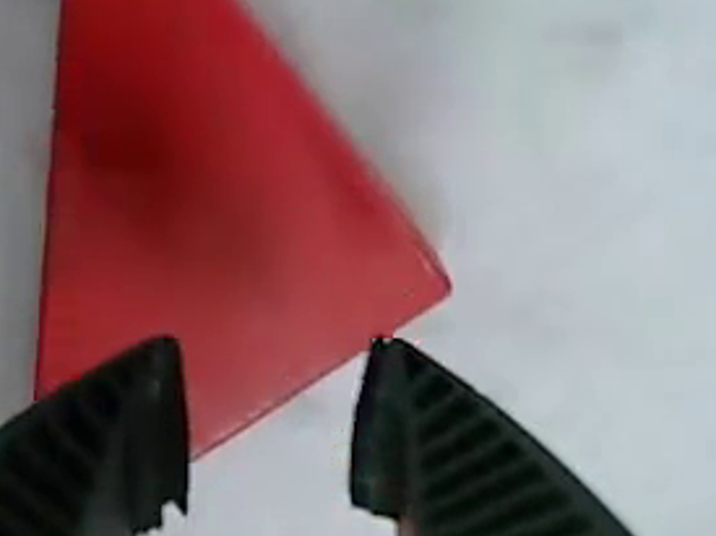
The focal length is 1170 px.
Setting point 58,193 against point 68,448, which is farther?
point 58,193

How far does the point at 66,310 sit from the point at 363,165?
43 mm

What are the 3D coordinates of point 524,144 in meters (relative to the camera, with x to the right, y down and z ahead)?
(0.020, -0.015, 0.143)

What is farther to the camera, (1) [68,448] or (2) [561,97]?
(2) [561,97]

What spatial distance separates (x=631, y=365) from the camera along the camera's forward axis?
157 millimetres

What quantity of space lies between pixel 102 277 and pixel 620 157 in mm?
65

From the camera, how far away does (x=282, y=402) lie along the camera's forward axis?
0.15 meters

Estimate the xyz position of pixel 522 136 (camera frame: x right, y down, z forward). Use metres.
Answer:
(0.020, -0.016, 0.142)

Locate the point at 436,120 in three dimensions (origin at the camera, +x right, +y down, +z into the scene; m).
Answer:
(0.009, -0.018, 0.141)

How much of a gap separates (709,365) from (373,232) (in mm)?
50

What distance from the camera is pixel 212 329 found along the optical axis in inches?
5.82

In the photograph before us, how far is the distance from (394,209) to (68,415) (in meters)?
0.05

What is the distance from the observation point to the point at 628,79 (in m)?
0.14

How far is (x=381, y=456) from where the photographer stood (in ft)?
0.40

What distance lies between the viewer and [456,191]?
145mm

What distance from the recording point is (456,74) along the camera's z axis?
0.14 meters

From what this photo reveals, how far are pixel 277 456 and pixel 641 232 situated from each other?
0.193 feet

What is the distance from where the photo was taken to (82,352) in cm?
15.0

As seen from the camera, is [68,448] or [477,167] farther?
[477,167]

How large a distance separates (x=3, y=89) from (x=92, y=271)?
2.5cm

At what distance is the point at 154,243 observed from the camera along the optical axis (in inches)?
5.59
